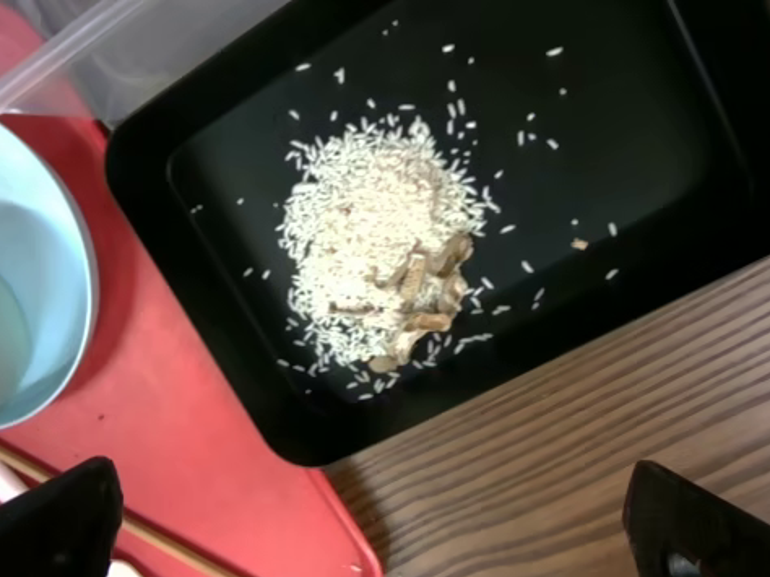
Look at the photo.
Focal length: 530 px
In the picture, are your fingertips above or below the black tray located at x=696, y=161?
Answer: below
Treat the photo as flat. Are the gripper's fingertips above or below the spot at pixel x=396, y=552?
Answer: above
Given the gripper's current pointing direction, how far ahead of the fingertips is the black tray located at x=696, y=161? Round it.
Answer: about 0.17 meters
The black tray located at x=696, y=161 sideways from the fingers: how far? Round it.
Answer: 0.15 meters to the right
